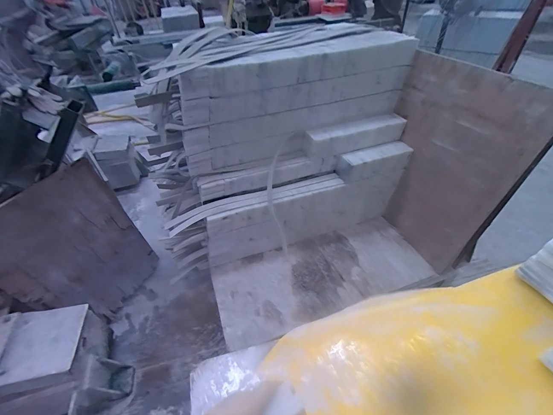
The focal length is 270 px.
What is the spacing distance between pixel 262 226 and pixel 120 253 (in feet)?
2.482

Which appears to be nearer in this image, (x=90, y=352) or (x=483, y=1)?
(x=90, y=352)

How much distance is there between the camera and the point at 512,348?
508mm

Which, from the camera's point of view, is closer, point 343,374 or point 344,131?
point 343,374

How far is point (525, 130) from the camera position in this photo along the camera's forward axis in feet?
2.837

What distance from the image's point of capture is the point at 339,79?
45.78 inches

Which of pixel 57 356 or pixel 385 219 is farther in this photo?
pixel 385 219

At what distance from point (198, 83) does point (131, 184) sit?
5.204 feet

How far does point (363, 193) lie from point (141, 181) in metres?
1.843

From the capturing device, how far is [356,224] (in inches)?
57.56

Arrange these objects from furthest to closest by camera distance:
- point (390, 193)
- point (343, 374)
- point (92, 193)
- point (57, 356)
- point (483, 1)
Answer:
point (483, 1), point (390, 193), point (92, 193), point (57, 356), point (343, 374)

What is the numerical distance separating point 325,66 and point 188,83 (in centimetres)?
55.8

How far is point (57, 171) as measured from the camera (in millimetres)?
1086

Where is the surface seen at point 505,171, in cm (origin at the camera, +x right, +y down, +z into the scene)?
(80.1, -12.4, 93.3)

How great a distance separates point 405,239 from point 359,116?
2.185ft

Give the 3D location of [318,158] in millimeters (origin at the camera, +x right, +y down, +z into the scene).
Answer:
(195, -231, 1255)

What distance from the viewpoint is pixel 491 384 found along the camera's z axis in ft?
1.534

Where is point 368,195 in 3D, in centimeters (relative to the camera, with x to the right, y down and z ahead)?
(46.9, -6.2, 137.0)

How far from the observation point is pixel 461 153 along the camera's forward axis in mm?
1075

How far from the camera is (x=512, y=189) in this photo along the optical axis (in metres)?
0.969

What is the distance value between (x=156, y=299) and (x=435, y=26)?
8.871 feet

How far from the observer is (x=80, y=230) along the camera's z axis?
1.231m

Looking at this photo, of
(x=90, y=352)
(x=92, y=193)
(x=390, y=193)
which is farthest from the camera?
(x=390, y=193)
